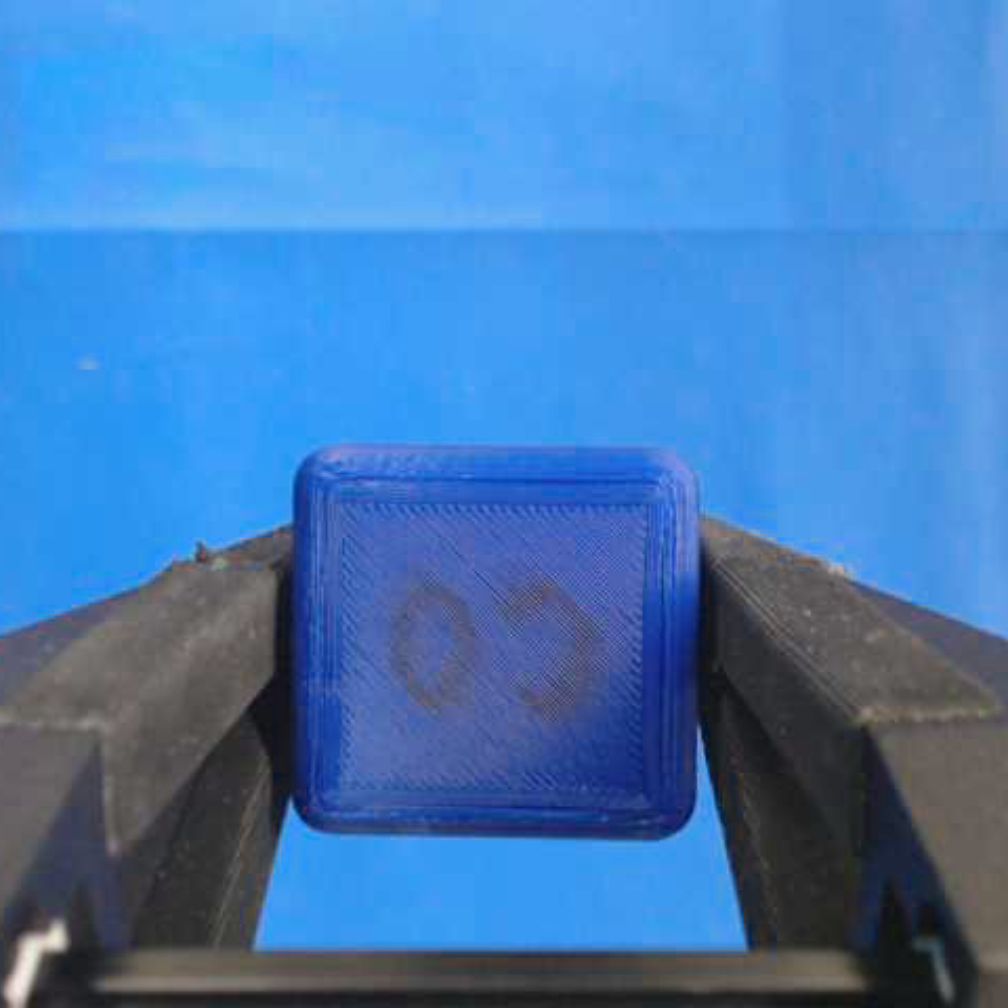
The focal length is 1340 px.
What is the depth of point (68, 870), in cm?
9.1
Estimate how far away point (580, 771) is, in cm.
13.5
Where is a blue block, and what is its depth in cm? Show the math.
Position in the image: (496, 599)
Opposite edges: (295, 642), (694, 642)
Span in the image = 694 − 295 = 399 px
Actual span ≈ 4.1 cm
Depth = focal length × actual span ÷ span in the image = 1340 × 4.1 ÷ 399 = 13.8 cm
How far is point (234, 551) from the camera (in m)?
0.145
